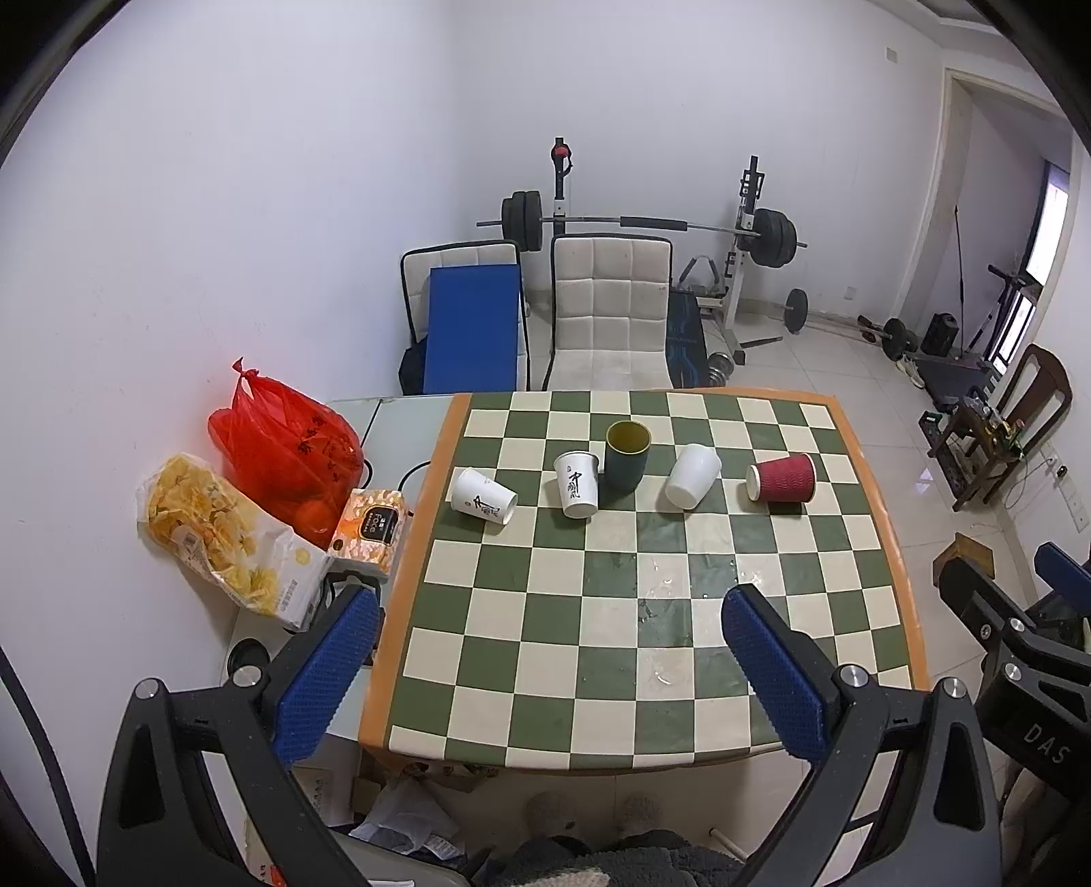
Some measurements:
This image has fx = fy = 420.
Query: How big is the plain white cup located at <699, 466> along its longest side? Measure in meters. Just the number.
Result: 0.11
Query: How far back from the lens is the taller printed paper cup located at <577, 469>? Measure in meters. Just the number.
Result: 0.68
